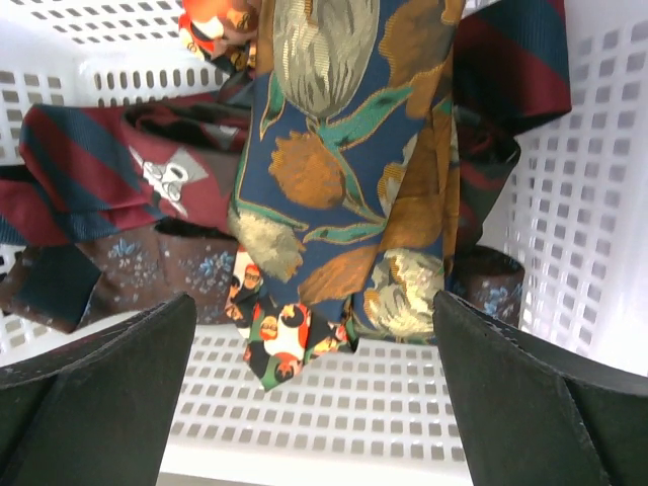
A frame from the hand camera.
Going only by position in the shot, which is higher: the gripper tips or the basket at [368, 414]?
the gripper tips
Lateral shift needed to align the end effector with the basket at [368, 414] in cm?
right 2.9 cm
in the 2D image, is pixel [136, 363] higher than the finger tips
no
